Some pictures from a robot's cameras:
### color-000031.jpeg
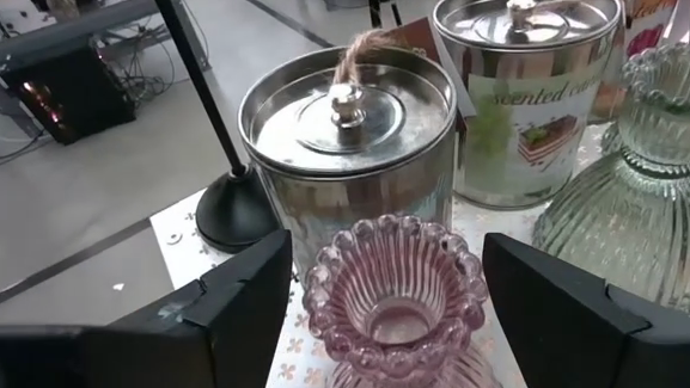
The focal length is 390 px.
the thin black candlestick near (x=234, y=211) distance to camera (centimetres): 21.3
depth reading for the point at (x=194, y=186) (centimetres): 181.2
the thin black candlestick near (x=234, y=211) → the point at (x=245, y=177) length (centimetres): 2.0
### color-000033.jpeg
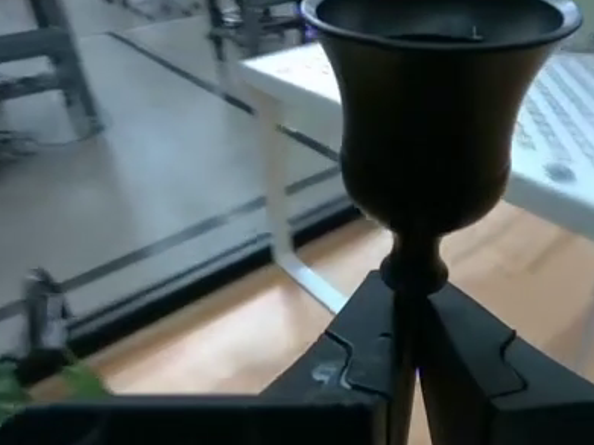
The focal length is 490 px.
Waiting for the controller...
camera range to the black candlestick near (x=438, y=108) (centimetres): 6.9
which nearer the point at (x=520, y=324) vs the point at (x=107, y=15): point at (x=520, y=324)
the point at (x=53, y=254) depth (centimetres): 188.7
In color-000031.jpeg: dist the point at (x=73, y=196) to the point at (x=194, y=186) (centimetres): 64.4
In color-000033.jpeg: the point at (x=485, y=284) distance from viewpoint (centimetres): 35.6
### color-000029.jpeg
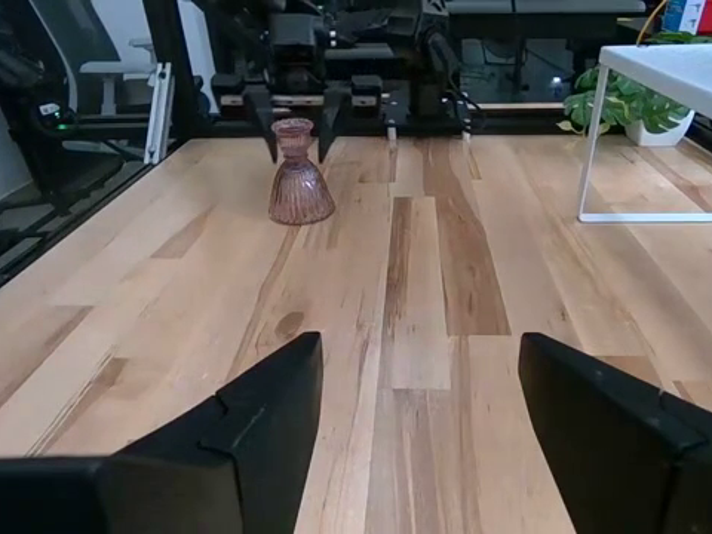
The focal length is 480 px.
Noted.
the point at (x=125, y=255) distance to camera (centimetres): 44.5
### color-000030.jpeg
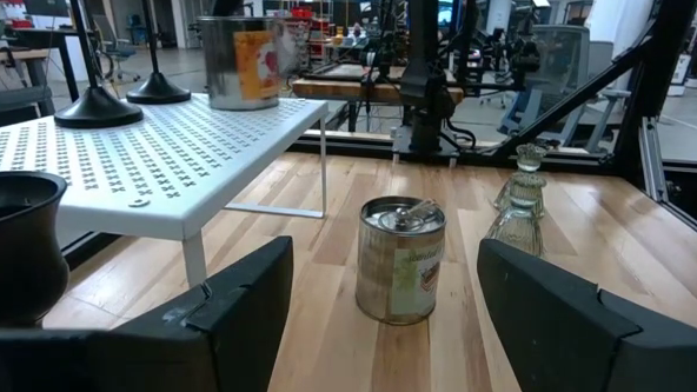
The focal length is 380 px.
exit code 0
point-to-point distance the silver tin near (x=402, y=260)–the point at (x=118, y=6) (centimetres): 450.1
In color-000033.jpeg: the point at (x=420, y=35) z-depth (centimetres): 9.3
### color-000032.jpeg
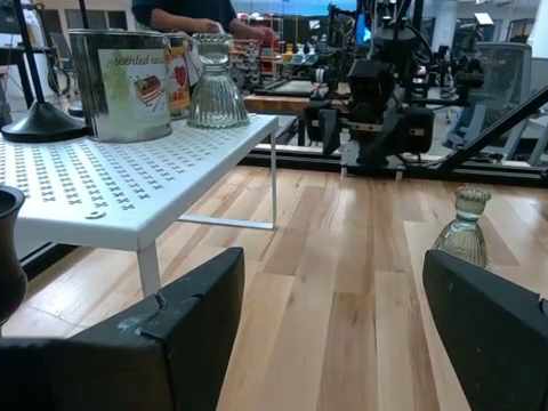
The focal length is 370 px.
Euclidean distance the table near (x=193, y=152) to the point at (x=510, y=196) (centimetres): 57.7
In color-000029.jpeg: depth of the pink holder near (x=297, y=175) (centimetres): 47.4
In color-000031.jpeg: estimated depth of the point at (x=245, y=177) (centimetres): 21.5
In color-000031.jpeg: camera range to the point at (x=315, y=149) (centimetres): 12.3
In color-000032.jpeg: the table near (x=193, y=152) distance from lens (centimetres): 31.6
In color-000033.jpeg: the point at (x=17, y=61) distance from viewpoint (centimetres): 267.3
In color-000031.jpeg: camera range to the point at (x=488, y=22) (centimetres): 17.0
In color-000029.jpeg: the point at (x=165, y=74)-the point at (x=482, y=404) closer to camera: point at (x=482, y=404)
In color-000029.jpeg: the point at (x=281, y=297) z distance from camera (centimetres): 37.8
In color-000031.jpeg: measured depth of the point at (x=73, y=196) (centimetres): 191.8
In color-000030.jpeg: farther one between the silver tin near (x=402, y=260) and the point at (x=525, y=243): point at (x=525, y=243)
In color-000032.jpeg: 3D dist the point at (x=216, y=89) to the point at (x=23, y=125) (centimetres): 18.4
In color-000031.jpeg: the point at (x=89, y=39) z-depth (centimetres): 211.3
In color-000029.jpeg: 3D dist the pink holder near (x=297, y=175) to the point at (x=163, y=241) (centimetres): 14.2
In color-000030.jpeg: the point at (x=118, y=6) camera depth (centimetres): 369.8
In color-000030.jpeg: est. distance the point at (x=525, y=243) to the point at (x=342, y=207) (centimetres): 24.1
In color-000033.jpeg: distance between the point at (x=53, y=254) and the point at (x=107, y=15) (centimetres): 366.2
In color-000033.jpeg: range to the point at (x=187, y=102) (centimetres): 307.7
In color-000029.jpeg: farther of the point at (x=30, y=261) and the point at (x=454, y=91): point at (x=454, y=91)
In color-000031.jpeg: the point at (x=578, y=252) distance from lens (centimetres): 16.1
